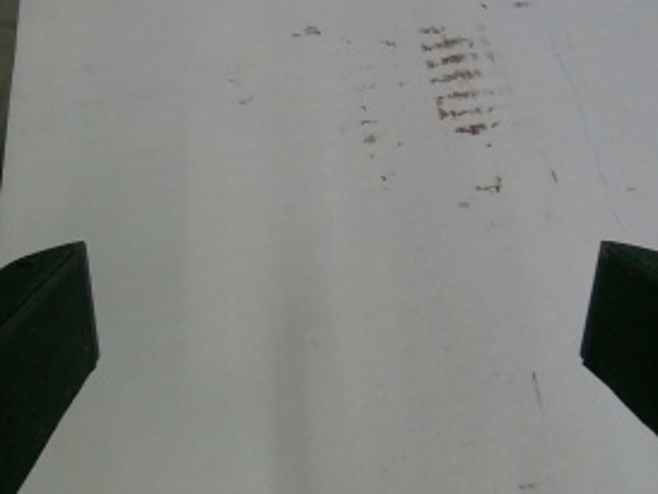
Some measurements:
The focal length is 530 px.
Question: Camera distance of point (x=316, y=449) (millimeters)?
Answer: 221 mm

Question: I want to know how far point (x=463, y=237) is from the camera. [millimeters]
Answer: 258 mm

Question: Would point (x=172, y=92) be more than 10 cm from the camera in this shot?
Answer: yes

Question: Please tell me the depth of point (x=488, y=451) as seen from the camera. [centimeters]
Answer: 22.8 cm

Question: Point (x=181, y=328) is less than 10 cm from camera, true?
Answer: no

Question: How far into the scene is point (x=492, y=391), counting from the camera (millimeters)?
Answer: 236 mm

